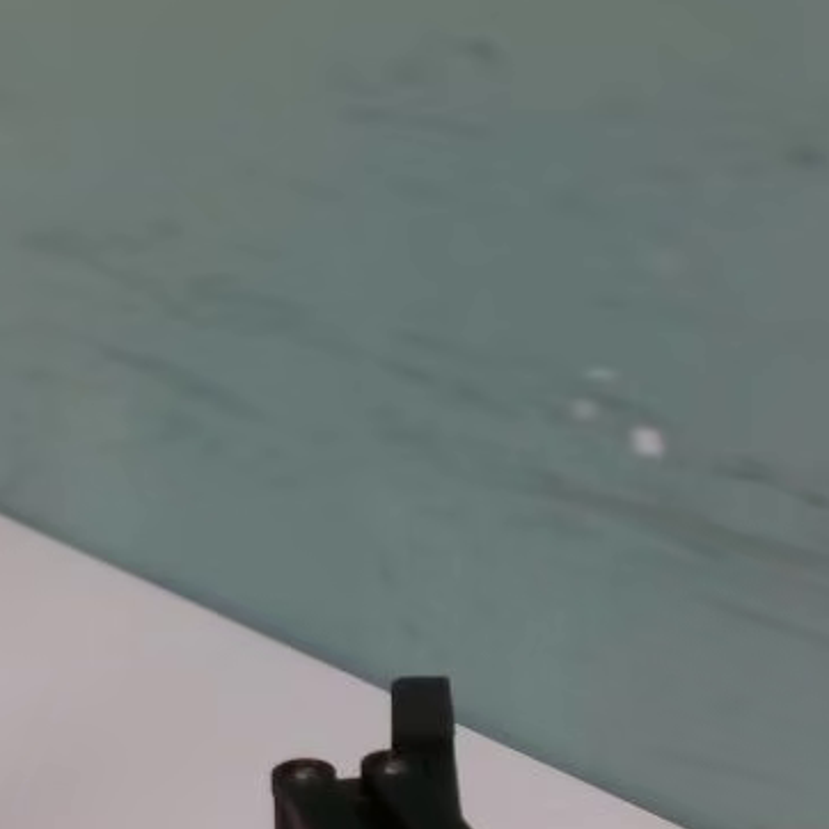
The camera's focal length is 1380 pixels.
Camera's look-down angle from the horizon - 14°
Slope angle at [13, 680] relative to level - 0°
